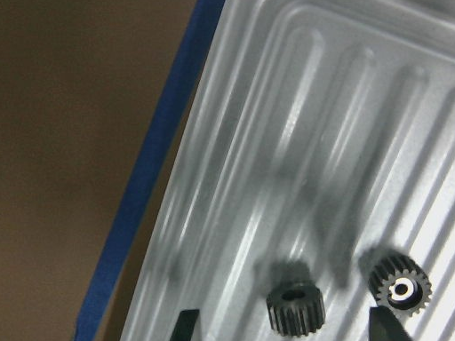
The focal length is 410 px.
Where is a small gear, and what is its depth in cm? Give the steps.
Position in the image: (398, 283)
Edges: (377, 264), (421, 308)
Span in pixels = √((421 - 377)² + (308 - 264)²) = 62 px
Actual span ≈ 2.2 cm
Depth = focal length × actual span / span in pixels = 410 × 2.2 / 62 = 14.5 cm
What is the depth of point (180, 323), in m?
0.137
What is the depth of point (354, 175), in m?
0.157
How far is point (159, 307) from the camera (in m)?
0.171
